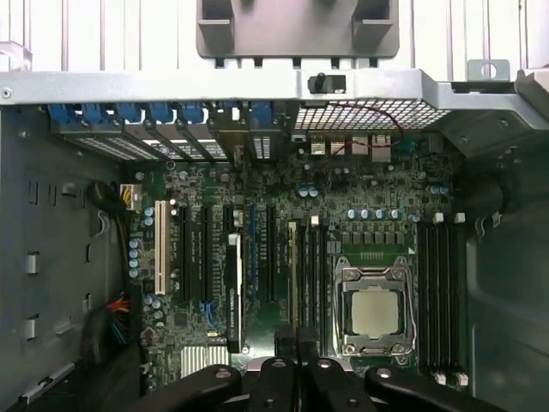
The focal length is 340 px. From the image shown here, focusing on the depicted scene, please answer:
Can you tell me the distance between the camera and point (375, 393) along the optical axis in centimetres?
10.6

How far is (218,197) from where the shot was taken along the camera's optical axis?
0.324m

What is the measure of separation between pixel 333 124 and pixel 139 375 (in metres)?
0.270

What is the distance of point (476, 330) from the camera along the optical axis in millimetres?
312

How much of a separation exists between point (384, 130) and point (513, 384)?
0.227 meters

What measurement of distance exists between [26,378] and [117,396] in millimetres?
75

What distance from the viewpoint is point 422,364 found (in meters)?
0.318

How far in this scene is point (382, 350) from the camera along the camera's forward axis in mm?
316

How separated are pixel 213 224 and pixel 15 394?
0.183m

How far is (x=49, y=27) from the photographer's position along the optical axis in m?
0.348

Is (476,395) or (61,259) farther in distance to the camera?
(476,395)

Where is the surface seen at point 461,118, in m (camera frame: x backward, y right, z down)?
(-0.249, 0.139, -0.069)

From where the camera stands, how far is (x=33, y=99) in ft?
0.570

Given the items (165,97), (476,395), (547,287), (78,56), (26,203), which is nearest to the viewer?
(165,97)

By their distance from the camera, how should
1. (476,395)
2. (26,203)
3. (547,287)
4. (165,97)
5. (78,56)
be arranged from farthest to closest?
1. (78,56)
2. (476,395)
3. (547,287)
4. (26,203)
5. (165,97)

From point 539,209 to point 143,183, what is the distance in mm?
323

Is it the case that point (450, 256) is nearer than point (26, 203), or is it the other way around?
point (26, 203)

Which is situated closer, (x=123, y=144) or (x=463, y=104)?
(x=463, y=104)

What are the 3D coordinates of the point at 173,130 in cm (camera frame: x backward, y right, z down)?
(-22.7, -6.7, -5.4)

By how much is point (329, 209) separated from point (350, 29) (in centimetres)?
18.7

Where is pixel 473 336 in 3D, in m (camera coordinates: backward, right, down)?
(-0.314, 0.188, 0.117)

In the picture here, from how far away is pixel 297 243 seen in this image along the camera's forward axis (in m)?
0.321

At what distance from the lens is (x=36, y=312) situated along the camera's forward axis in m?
0.205
